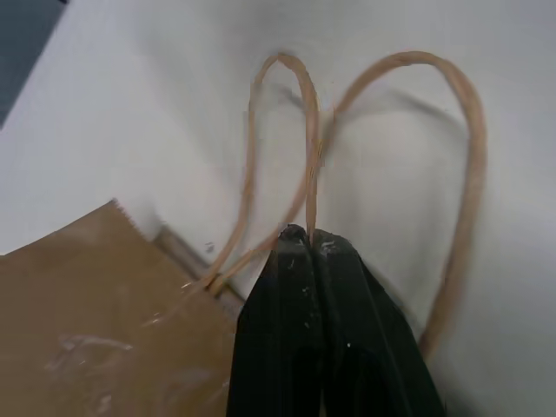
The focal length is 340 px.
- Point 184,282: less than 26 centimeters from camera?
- yes
